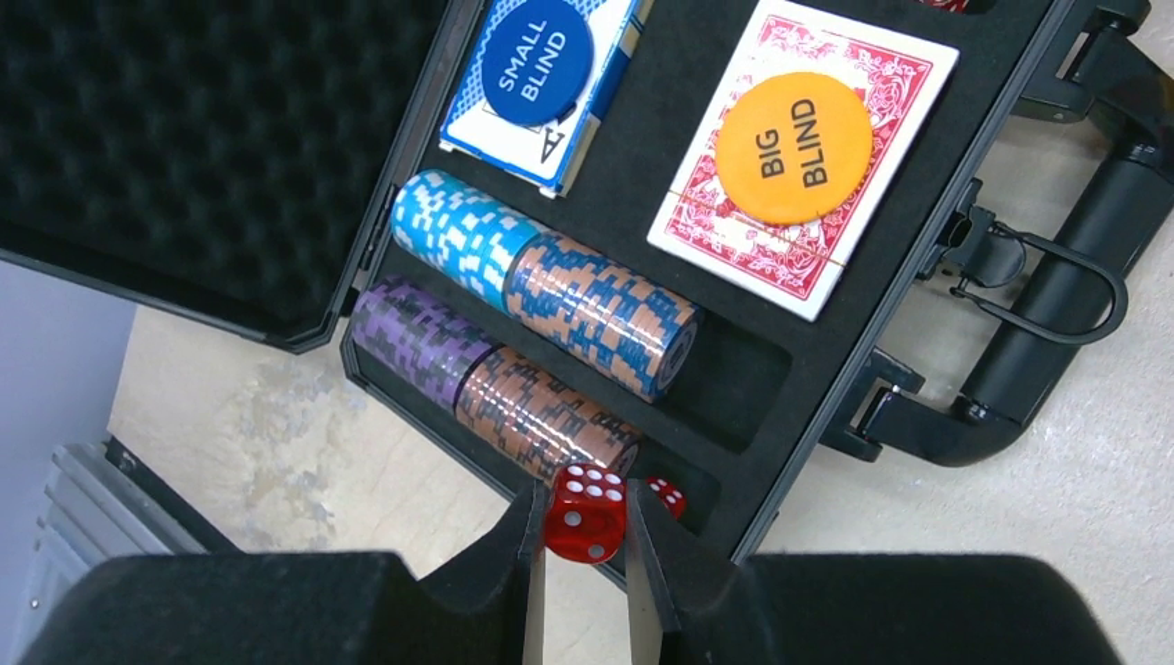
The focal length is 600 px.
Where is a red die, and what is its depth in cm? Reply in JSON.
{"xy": [589, 513], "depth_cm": 12.8}
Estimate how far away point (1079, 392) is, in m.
0.211
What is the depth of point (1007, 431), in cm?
20.5
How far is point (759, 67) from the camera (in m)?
0.200
